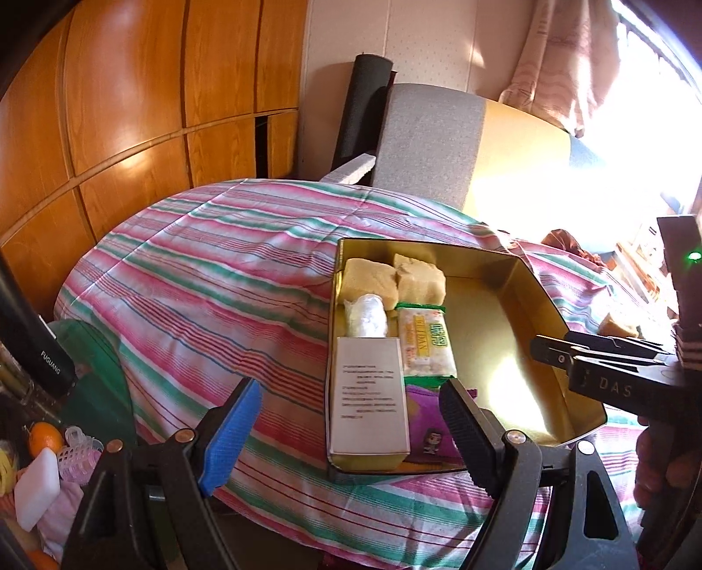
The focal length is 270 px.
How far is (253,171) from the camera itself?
1011 mm

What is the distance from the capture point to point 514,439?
0.066 meters

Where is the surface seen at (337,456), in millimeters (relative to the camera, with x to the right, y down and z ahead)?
(-7, 93, 148)

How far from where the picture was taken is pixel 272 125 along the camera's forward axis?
923mm

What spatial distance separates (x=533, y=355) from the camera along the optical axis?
0.169m

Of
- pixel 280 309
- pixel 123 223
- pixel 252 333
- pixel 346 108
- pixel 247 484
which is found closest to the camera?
pixel 247 484

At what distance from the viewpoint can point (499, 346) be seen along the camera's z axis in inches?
11.34

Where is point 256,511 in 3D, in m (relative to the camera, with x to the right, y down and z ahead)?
(-0.073, 0.160, 0.157)

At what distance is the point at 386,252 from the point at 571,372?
27.5cm

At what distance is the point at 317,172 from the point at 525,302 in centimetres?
129.0

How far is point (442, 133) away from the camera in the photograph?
815 millimetres

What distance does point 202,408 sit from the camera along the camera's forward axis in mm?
207

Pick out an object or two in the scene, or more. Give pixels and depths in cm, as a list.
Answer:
- pink-and-green striped cloth [211, 272]: 34.9 cm
- white box [368, 395]: 17.8 cm
- gold tin [504, 272]: 36.4 cm
- black roll [363, 105]: 89.5 cm
- purple packet [428, 425]: 18.2 cm
- cracker packet [426, 342]: 25.7 cm

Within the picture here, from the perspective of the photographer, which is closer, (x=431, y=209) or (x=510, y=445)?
(x=510, y=445)

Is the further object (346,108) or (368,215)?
(346,108)

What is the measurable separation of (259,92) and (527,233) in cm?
123.7

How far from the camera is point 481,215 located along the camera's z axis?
92.3cm

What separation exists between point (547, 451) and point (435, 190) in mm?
1040
